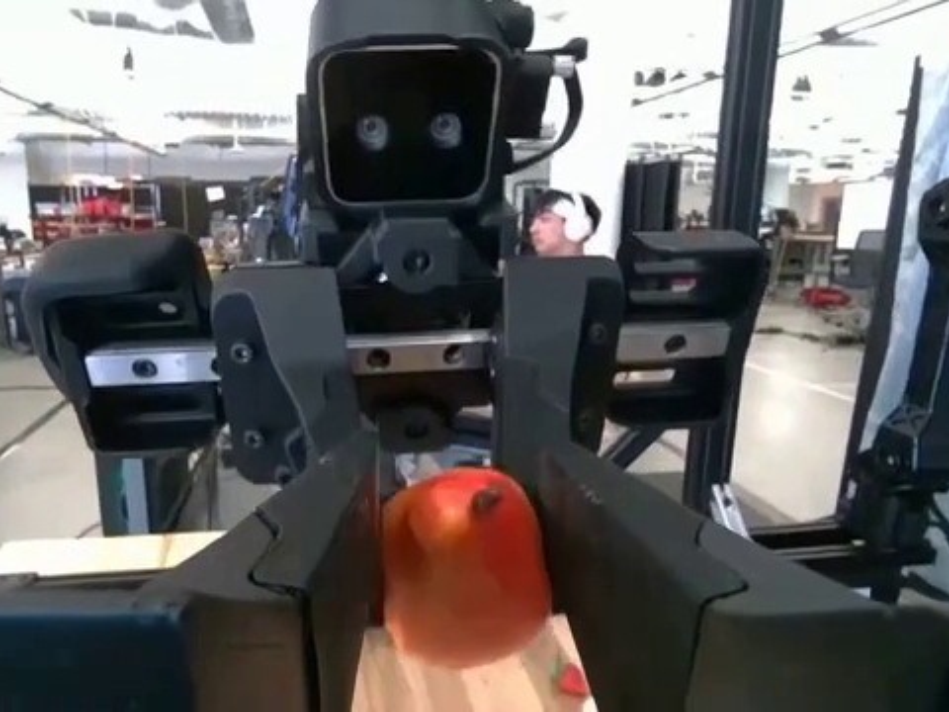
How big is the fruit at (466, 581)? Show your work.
True span ~ 3.0 cm
Endpoints: (463, 467), (469, 665)
Apparent span = sqrt((469 - 463)**2 + (665 - 467)**2) = 198 px
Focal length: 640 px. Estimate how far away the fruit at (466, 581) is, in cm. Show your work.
Distance = focal length * true span / apparent span = 640 * 3.0 / 198 = 9.7 cm
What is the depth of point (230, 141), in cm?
518.3
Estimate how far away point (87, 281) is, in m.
0.15
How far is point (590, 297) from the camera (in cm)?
15.1
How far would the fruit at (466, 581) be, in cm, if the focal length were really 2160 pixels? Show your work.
Distance = focal length * true span / apparent span = 2160 * 3.0 / 198 = 32.7 cm
